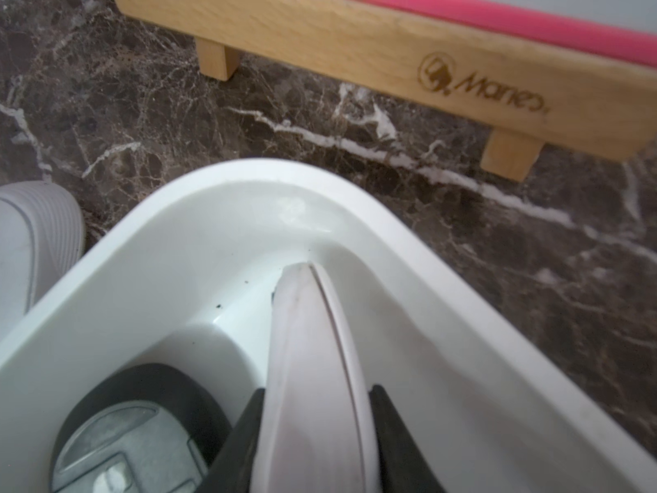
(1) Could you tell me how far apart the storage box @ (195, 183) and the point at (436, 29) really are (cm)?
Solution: 7.9 cm
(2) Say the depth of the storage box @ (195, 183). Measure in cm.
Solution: 7.2 cm
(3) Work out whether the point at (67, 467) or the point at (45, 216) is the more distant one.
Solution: the point at (45, 216)
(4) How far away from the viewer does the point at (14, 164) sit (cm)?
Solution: 16.7 cm
